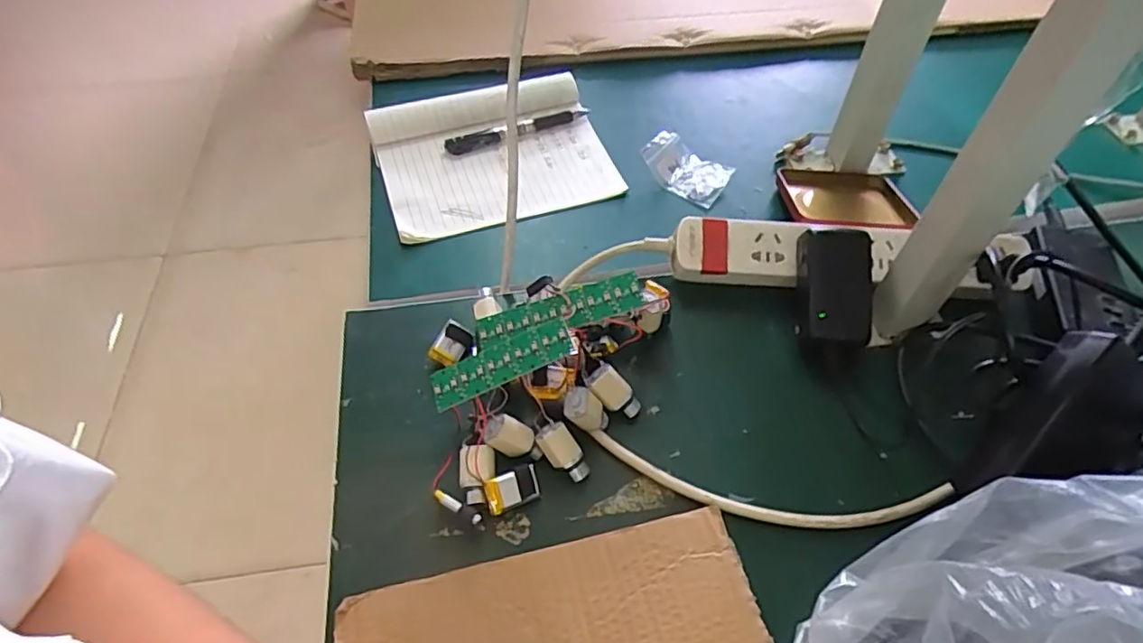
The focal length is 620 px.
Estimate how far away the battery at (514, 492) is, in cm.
36.3
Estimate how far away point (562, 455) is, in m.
0.369
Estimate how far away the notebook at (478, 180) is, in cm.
55.3
